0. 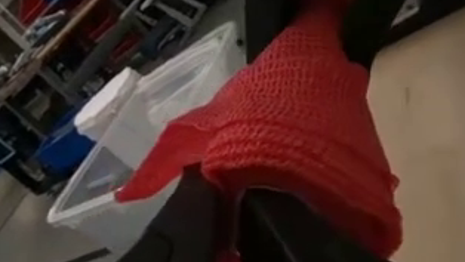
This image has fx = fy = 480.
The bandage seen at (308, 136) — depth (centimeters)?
It's roughly 9.7 cm from the lens.
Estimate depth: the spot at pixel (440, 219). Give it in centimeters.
Maybe 35.6 cm.
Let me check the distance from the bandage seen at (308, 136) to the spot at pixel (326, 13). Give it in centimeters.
They're about 5.0 cm apart.
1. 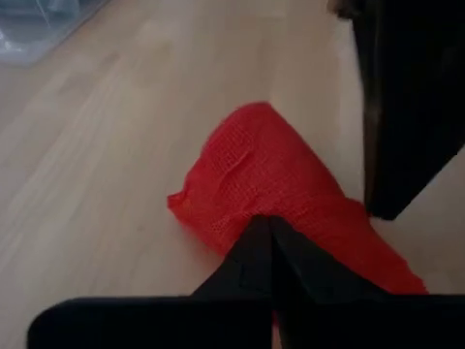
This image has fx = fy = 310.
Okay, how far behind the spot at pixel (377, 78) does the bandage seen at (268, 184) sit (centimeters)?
The gap is 2.3 cm.
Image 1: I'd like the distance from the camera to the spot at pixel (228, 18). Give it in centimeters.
Roughly 27.9 cm from the viewpoint.
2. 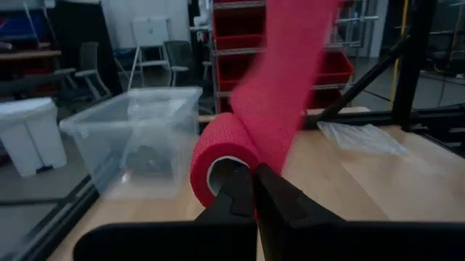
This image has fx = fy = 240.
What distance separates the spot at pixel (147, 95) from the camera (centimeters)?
53.8 cm.
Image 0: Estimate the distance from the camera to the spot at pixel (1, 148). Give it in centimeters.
Depth: 377.7 cm.
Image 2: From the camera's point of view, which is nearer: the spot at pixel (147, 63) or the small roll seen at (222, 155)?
Closer: the small roll seen at (222, 155)
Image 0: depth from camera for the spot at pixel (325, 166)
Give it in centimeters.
It's roughly 9.2 cm from the lens.
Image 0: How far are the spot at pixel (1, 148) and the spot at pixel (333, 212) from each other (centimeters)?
approx 414.8 cm
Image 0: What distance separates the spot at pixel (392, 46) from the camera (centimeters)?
It's roughly 56.3 cm from the lens.
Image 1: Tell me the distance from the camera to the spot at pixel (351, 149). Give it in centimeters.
16.9 cm, roughly.
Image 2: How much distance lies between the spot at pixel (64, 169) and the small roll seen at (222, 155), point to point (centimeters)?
approx 260.7 cm
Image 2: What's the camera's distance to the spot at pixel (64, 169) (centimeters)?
Close to 216.0 cm.
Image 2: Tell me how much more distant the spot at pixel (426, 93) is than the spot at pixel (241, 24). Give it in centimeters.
by 167.7 cm
